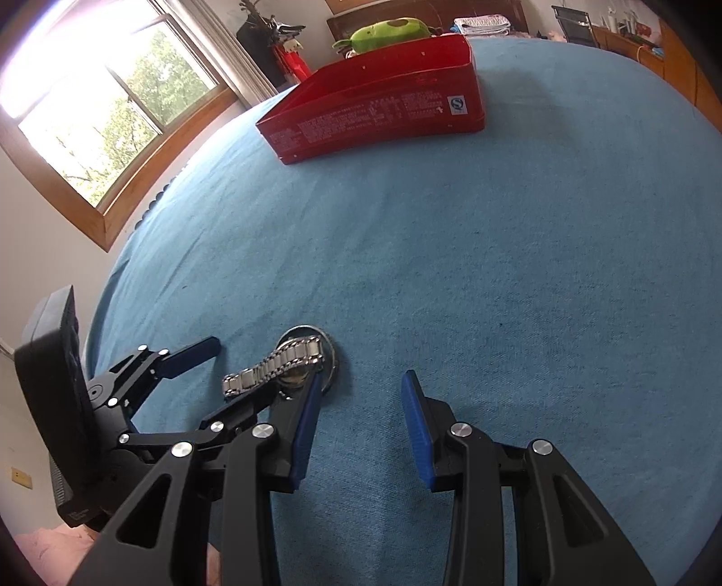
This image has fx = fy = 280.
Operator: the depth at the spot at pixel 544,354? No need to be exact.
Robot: It's 111 mm away.
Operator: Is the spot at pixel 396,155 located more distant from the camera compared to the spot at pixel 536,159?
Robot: Yes
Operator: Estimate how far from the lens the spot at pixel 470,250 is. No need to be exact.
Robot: I'd say 152 mm.
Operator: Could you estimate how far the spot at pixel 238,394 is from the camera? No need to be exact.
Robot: I'd estimate 170 mm.
